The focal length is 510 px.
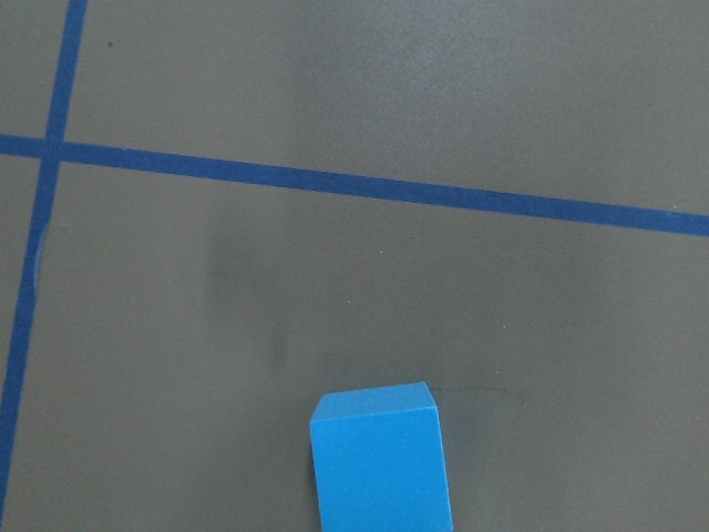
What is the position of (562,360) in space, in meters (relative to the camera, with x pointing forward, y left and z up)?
(0.244, -0.099, -0.046)

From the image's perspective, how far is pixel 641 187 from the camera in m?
0.246

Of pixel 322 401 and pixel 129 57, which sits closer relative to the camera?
pixel 322 401

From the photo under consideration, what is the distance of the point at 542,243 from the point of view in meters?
0.247

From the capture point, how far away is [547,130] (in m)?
0.249

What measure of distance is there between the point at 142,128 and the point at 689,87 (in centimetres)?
27.0

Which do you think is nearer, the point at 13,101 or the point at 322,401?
the point at 322,401

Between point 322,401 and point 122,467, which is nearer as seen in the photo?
point 322,401

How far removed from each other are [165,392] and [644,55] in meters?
0.286

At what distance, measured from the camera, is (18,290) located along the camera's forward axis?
10.06 inches

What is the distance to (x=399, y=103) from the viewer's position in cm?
25.2

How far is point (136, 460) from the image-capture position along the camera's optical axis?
0.250 meters

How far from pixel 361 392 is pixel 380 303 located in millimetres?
43

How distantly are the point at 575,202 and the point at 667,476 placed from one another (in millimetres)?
136

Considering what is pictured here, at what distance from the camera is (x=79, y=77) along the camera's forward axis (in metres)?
0.259

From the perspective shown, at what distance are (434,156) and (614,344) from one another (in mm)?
124

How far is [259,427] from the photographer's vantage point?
248mm

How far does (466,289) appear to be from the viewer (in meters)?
0.247

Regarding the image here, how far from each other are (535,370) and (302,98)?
0.574ft

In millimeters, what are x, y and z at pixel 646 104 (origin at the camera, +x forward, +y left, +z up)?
(248, -142, 77)

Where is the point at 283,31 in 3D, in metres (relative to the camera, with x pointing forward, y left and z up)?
(0.256, 0.036, 0.117)
